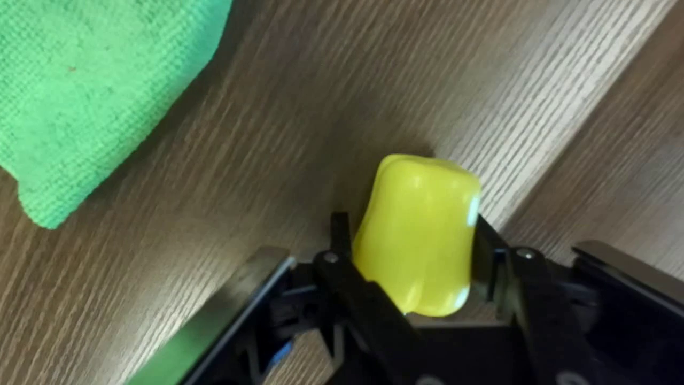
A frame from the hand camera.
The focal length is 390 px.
the spot at pixel <371, 284> distance from lens: 10.2 centimetres
farther from camera (the spot at pixel <570, 369> vs the spot at pixel <96, 193>): The spot at pixel <96, 193>
the spot at pixel <301, 48> depth estimate: 14.3 centimetres
depth order the spot at pixel <200, 302> vs the yellow pepper at <419, 235> - farther: The spot at pixel <200, 302>
